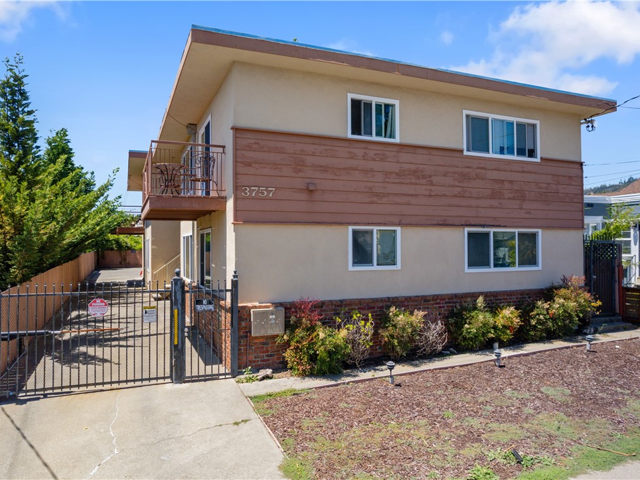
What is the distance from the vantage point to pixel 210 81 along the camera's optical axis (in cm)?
917

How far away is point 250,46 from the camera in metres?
7.66

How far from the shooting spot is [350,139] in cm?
896

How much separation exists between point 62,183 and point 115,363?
7837 millimetres

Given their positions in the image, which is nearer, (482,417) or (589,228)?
(482,417)

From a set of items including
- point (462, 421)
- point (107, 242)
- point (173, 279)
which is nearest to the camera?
point (462, 421)

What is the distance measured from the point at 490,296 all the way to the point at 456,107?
4.62 meters

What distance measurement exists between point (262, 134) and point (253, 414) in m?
5.07

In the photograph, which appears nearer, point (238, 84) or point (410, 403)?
point (410, 403)

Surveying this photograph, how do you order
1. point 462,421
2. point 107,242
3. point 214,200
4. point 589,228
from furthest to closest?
1. point 107,242
2. point 589,228
3. point 214,200
4. point 462,421

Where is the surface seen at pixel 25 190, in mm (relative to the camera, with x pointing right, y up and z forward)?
(-8629, 1461, 12270)

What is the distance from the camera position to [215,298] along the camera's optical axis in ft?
31.0

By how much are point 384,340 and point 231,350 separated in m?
3.10

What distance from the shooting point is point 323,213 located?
8.69 metres

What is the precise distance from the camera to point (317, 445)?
5.10 meters

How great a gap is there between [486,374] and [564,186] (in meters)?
6.40

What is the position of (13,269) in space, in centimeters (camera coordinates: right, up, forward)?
(-789, -75, 1078)

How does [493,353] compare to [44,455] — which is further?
[493,353]

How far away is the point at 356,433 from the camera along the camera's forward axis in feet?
17.7

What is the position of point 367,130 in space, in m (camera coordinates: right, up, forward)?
(1.04, 2.40, 9.29)

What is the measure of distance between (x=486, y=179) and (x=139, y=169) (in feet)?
49.5

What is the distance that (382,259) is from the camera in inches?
368

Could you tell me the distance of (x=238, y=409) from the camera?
245 inches
